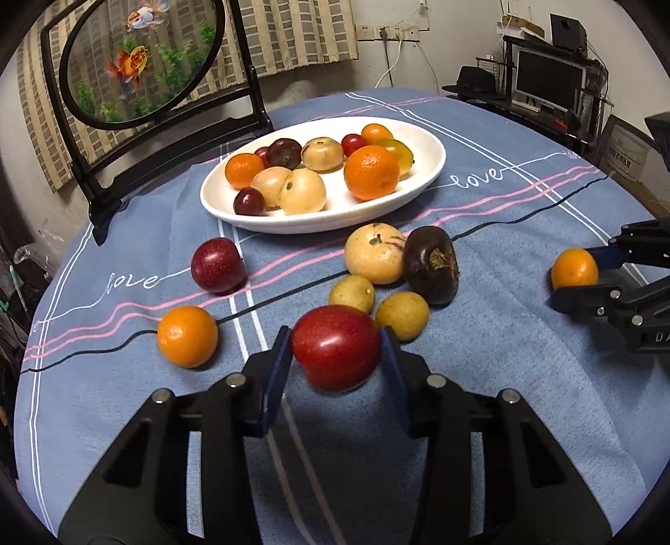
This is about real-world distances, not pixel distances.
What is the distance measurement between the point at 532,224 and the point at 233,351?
251 millimetres

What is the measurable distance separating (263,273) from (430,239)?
4.64 inches

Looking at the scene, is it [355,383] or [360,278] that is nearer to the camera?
[355,383]

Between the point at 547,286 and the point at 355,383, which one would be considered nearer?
the point at 355,383

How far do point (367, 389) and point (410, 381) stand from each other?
0.157 feet

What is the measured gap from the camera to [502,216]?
0.607 feet

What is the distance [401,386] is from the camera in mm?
78

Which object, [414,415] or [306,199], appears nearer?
[414,415]

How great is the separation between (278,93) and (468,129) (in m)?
0.866

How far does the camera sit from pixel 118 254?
0.231m

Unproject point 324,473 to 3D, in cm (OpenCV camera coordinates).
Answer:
(-0.5, 9.5, 9.0)

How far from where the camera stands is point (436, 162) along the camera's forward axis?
0.209 m

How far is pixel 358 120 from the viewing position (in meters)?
0.319

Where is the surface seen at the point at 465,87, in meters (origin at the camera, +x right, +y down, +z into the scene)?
(0.616, -0.837, 0.877)

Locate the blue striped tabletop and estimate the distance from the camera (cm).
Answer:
[503,235], 16.9 cm

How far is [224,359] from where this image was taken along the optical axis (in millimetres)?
140

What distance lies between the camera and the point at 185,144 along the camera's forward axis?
1.139ft

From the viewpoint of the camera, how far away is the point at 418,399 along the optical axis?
71 mm

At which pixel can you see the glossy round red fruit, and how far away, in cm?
(336,346), 10.1 cm
